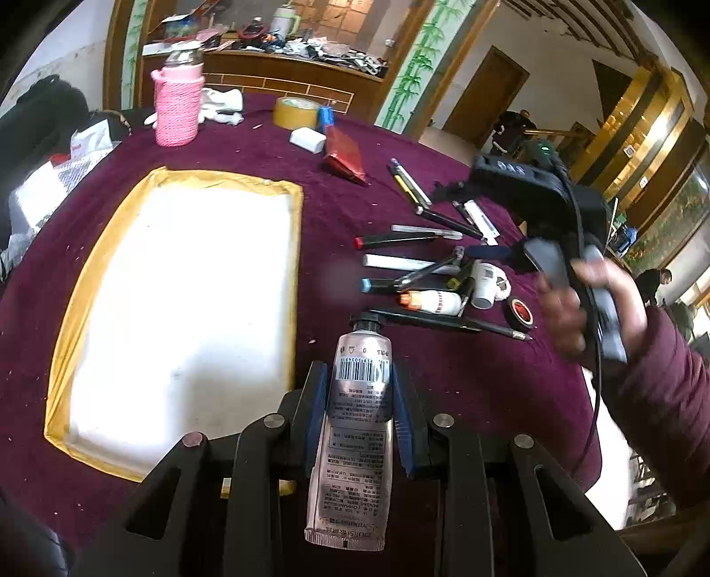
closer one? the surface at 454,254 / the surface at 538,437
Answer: the surface at 538,437
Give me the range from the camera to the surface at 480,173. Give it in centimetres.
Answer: 17.8 centimetres
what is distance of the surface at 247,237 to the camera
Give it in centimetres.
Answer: 26.1 centimetres
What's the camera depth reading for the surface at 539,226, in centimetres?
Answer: 19.5 centimetres
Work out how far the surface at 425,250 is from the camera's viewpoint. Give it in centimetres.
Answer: 37.9 centimetres
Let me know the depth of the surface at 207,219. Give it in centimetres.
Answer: 25.3 centimetres
